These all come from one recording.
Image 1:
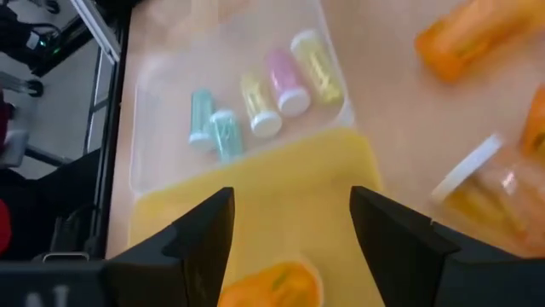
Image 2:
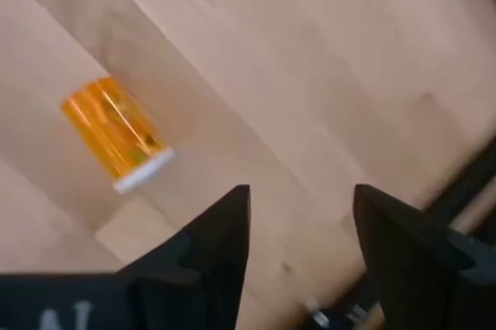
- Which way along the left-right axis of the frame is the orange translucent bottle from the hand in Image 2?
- left
